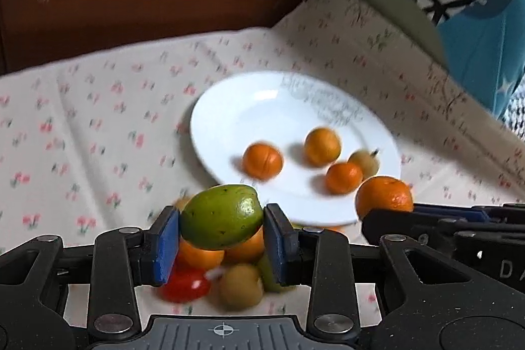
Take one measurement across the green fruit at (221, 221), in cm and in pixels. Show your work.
Physical size ≈ 2.4 cm
Opposite edges: (210, 189), (230, 247)
Size in the image = sqrt((230 - 210)^2 + (247 - 189)^2) = 61 px
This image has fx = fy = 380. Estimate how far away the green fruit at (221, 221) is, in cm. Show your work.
Distance = focal length * physical size / size in the image = 380 * 2.4 / 61 = 15.0 cm
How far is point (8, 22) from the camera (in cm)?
38.8
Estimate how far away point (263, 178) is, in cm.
30.1
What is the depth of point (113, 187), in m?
0.286
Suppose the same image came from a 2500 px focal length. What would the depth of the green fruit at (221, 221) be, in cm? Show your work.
Distance = focal length * physical size / size in the image = 2500 * 2.4 / 61 = 98.4 cm
